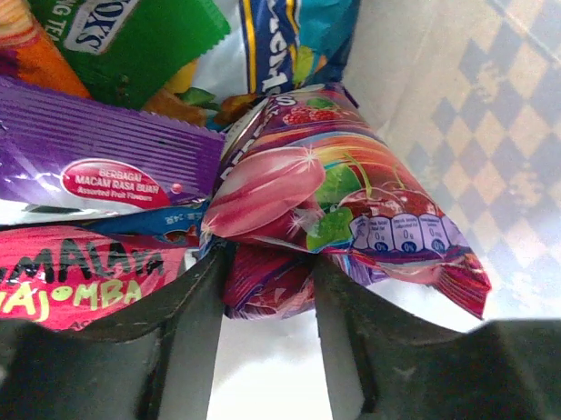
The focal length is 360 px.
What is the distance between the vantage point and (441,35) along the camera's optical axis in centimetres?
14.5

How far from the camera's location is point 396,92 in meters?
0.178

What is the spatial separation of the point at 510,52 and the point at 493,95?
0.59 inches

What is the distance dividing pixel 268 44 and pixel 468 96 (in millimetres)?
85

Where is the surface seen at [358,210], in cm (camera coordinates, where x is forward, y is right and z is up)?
(11.3, 2.5, 0.0)

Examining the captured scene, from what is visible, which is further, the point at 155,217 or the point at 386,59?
the point at 386,59

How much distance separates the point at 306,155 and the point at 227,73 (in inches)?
2.38

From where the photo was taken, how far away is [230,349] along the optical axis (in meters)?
0.189

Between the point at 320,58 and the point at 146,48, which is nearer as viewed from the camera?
the point at 146,48

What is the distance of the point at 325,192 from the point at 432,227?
0.035 metres

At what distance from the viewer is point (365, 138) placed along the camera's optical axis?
13.3 centimetres

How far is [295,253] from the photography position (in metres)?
0.120

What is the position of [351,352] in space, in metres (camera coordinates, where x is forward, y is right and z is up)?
(0.076, 0.015, -0.031)

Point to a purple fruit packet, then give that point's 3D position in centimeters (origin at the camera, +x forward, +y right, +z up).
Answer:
(352, 203), at (11.4, 2.3, 0.2)

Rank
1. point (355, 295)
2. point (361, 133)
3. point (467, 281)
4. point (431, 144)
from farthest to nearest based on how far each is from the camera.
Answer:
point (431, 144), point (361, 133), point (467, 281), point (355, 295)

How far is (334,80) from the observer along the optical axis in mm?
197

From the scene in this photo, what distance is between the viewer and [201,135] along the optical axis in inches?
4.45

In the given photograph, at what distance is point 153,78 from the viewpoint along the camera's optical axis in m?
0.133
